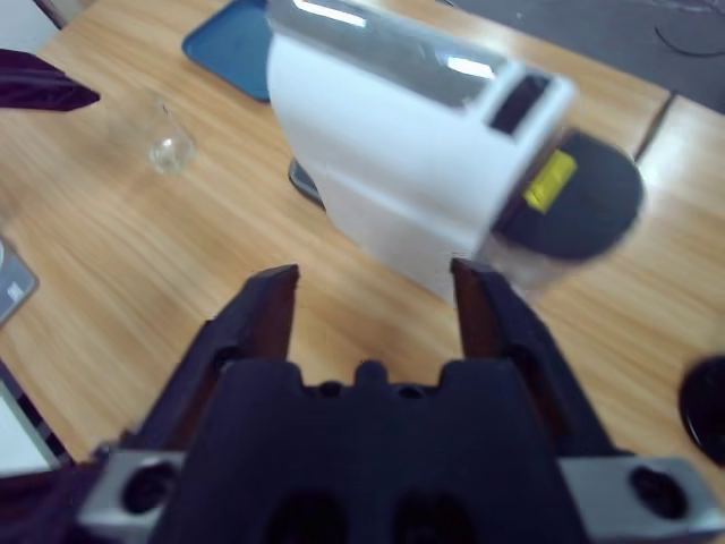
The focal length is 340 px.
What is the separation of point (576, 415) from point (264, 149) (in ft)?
1.645

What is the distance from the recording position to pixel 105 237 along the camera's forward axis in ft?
1.481

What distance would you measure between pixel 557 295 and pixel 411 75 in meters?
0.279

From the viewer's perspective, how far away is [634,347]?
339 millimetres

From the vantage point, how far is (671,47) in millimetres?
1406

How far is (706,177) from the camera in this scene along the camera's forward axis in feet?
1.282

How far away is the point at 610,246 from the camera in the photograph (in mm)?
203

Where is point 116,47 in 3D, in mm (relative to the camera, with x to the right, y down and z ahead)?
(-459, -431, 586)

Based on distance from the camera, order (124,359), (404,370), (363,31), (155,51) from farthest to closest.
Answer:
(155,51), (124,359), (404,370), (363,31)

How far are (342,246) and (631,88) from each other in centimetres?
44.4

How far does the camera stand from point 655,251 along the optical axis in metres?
0.369

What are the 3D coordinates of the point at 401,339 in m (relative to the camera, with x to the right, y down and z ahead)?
(0.033, 0.057, 0.366)

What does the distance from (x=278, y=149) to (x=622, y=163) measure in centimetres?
40.3

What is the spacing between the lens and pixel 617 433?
315 millimetres

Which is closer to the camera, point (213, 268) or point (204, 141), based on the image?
point (213, 268)

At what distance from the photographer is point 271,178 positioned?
455 millimetres

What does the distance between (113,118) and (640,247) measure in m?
0.758

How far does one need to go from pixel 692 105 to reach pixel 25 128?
3.342 feet

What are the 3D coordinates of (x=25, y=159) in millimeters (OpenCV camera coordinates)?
(-558, -206, 521)

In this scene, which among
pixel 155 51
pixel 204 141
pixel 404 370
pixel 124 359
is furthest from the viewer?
pixel 155 51

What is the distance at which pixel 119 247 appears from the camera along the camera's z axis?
44.3cm

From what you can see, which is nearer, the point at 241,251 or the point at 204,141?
the point at 241,251
